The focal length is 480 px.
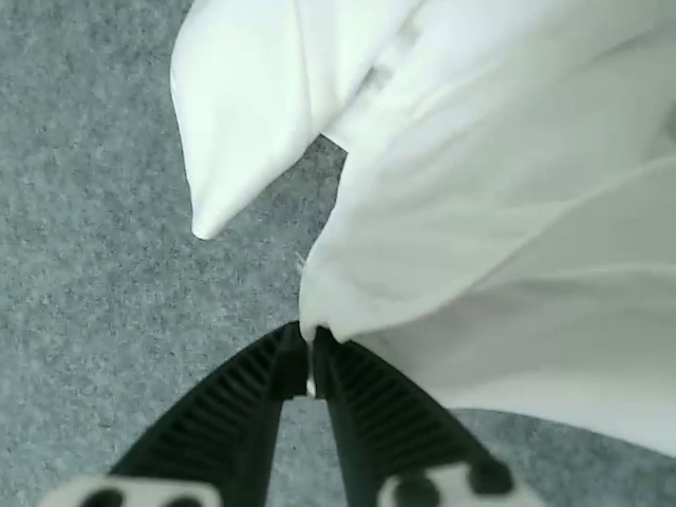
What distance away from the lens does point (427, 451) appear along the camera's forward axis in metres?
0.08

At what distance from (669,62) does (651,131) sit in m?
0.02

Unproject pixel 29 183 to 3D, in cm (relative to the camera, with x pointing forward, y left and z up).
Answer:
(26.3, 16.9, 3.9)

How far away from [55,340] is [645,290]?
286 mm

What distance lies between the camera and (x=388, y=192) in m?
0.15

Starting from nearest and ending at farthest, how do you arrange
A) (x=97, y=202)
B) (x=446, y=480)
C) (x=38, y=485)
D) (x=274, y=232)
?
1. (x=446, y=480)
2. (x=274, y=232)
3. (x=97, y=202)
4. (x=38, y=485)

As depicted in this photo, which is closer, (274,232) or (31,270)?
(274,232)

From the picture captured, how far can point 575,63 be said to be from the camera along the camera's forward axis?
0.423 ft

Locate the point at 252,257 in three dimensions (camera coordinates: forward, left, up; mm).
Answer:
(203, 35, -1)

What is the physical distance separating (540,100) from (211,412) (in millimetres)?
116

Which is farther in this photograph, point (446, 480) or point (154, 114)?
point (154, 114)

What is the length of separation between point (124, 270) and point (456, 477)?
0.21 metres

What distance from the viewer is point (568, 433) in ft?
0.51

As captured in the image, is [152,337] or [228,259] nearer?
[228,259]

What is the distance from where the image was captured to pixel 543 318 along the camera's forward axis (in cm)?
13.8

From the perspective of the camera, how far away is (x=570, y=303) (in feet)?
0.44

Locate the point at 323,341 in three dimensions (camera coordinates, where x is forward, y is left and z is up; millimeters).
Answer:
(125, 3, -23)

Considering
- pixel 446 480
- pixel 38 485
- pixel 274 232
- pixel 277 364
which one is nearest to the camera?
pixel 446 480

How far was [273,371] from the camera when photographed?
0.11 meters

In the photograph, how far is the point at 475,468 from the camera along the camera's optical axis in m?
0.08

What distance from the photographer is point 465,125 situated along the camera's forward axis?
5.47 inches

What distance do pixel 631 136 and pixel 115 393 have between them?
0.26 m

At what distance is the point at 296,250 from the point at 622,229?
0.11 m
